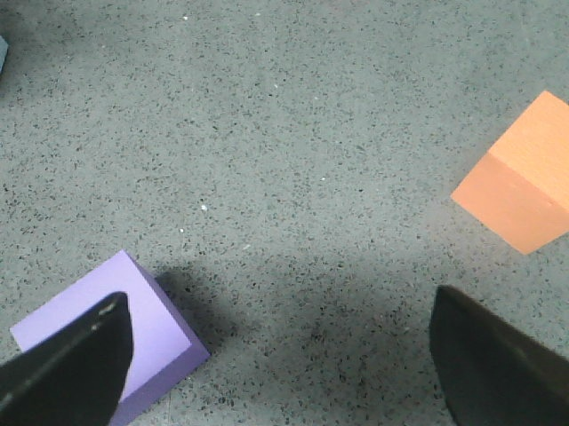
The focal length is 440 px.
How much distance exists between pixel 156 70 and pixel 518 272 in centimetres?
29.1

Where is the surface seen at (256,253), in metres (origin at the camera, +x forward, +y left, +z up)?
(0.281, 0.016, -0.033)

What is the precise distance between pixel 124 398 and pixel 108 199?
142 millimetres

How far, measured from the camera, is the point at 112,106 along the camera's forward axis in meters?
0.32

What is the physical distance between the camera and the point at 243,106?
0.33 m

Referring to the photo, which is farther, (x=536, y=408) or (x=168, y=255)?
(x=168, y=255)

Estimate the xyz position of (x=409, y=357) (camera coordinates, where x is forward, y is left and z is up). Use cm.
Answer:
(25.8, -7.5, -9.1)

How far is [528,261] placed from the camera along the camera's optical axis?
0.28 metres

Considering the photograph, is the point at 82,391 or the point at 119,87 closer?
the point at 82,391

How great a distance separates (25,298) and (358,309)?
202 mm

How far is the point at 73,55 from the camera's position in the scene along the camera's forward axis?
34.1cm

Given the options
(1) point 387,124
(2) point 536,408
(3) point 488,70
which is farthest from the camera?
(3) point 488,70

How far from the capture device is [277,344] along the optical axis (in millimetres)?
259

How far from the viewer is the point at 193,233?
0.28 meters

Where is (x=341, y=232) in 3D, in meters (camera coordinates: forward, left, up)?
(0.287, -0.040, -0.019)

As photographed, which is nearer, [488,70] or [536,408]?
[536,408]

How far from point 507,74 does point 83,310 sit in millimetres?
334

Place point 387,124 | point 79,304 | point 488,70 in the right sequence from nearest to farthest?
point 79,304, point 387,124, point 488,70

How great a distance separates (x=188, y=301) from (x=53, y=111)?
175 millimetres

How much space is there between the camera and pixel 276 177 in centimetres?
30.2

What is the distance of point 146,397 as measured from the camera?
219mm

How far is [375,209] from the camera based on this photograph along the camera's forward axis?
29.4cm

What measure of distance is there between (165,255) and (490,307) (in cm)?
20.4
